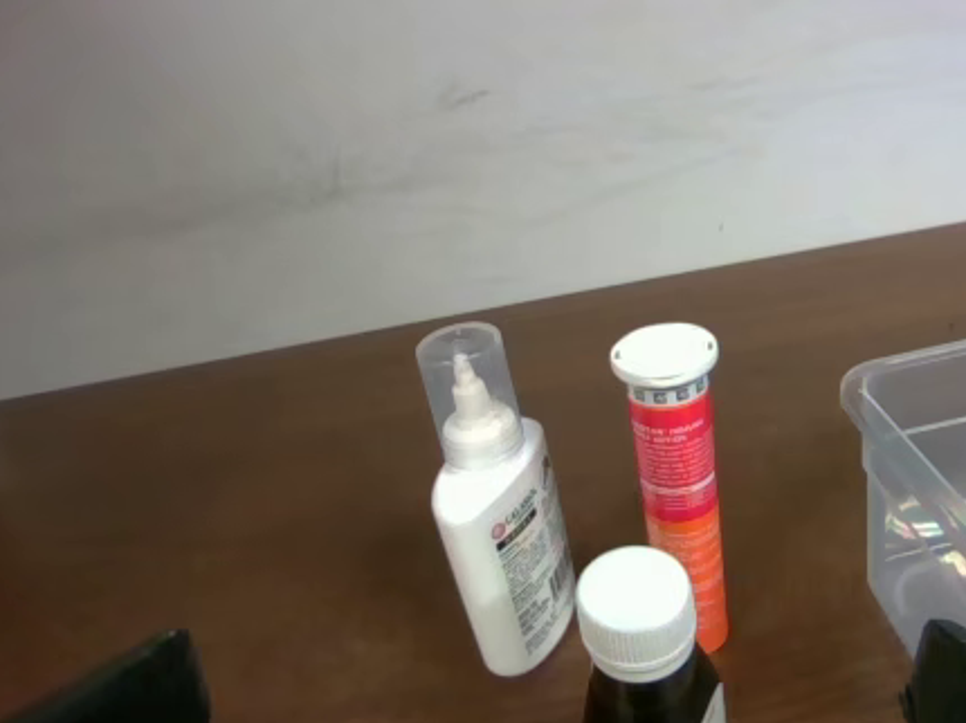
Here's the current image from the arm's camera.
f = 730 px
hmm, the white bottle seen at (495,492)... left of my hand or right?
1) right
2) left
2
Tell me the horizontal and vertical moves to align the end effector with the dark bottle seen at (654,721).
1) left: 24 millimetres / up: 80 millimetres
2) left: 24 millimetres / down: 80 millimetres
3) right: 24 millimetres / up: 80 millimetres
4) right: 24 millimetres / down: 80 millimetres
4
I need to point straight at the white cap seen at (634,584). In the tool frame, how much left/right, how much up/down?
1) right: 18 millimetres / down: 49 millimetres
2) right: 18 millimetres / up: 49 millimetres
1
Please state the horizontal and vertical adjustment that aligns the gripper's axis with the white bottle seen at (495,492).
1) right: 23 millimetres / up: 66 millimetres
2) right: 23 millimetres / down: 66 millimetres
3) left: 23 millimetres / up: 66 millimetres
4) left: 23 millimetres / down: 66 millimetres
4
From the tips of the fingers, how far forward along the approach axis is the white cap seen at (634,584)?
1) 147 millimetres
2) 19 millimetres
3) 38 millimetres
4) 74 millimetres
4
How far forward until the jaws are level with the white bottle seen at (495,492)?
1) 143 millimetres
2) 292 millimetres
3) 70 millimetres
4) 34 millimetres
1
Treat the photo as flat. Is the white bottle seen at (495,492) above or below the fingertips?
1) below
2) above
2
